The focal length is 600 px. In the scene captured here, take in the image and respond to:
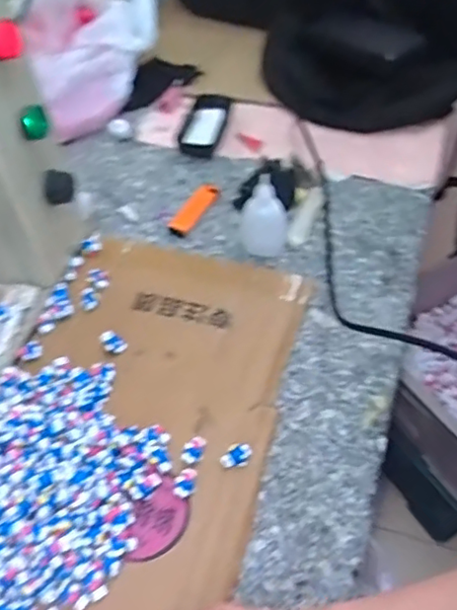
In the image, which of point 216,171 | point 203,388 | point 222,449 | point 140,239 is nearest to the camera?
point 222,449

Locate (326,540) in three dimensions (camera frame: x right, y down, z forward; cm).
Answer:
(7.1, 17.2, 43.0)

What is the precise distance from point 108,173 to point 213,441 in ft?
1.294

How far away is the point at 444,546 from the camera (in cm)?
113.5

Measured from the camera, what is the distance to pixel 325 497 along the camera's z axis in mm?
450

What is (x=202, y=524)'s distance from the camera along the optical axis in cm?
43.0

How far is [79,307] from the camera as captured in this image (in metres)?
0.569

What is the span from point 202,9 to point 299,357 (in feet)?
2.151

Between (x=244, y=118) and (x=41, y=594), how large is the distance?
597 millimetres

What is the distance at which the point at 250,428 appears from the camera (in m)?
0.482

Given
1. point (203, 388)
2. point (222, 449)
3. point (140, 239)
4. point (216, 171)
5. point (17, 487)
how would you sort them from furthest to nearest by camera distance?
point (216, 171) → point (140, 239) → point (203, 388) → point (222, 449) → point (17, 487)

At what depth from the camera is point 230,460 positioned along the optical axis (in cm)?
45.6

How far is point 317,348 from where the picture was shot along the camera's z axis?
544 millimetres

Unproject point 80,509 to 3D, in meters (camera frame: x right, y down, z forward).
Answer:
(-0.107, 0.148, 0.427)

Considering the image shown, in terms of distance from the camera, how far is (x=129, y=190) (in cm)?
70.7

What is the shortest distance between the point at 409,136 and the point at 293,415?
1.389ft

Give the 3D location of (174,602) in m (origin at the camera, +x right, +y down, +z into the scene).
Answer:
(-0.036, 0.198, 0.391)

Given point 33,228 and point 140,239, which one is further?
point 140,239

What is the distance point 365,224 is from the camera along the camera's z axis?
25.70 inches

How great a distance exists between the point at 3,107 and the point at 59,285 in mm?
175

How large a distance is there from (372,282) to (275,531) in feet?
0.880

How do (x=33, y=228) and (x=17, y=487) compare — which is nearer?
(x=17, y=487)

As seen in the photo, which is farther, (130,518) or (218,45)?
(218,45)
